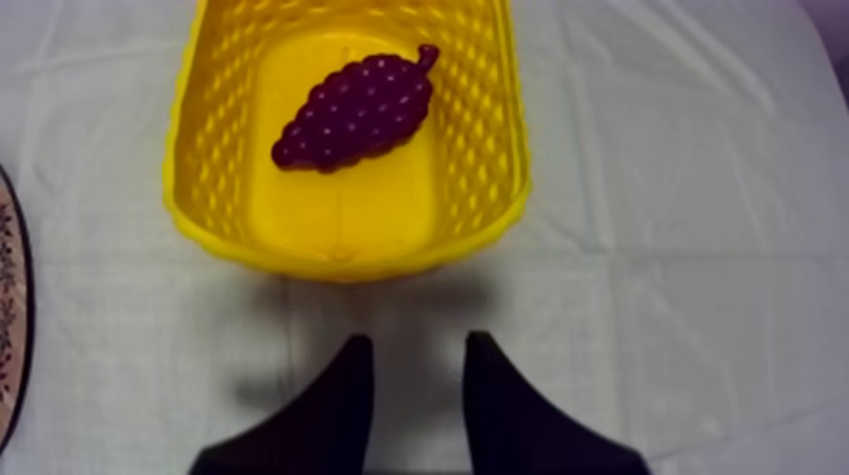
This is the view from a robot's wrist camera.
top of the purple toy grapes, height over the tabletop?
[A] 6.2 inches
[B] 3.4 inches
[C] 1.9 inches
C
